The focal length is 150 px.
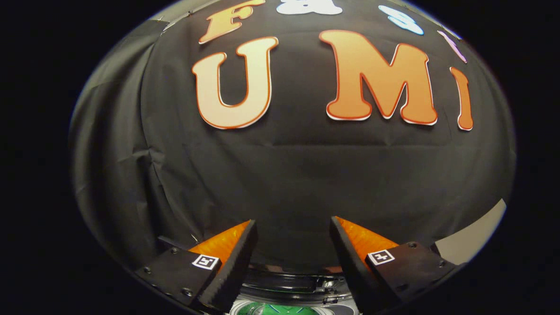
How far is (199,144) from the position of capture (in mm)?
498

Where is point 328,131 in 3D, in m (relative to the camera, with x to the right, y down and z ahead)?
(0.122, -0.076, 0.372)

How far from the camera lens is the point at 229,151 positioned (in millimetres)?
469

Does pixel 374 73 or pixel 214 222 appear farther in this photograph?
pixel 214 222

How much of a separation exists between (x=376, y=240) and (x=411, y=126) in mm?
396

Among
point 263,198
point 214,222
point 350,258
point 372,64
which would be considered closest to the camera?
point 350,258

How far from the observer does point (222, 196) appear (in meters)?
0.54

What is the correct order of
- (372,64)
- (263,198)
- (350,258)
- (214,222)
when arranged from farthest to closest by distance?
(214,222), (263,198), (372,64), (350,258)

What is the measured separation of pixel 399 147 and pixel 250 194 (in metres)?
0.49

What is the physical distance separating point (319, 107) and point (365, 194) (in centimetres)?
31.7

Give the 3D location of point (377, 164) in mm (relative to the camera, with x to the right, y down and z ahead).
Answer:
(265, 20, 364)

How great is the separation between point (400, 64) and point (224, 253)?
0.54 meters

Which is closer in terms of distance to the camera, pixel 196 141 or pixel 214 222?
pixel 196 141

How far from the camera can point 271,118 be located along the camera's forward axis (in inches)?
15.74

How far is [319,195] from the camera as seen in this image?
0.44 meters

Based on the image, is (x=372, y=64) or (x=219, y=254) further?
(x=372, y=64)

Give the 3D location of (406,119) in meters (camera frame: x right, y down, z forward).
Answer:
(0.333, -0.119, 0.300)

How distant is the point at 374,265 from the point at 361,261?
0.01 meters

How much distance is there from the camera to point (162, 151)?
0.52m

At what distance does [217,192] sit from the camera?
54.3 centimetres

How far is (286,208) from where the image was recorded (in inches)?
19.07

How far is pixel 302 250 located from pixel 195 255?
24.98 inches

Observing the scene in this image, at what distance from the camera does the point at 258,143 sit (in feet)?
1.42
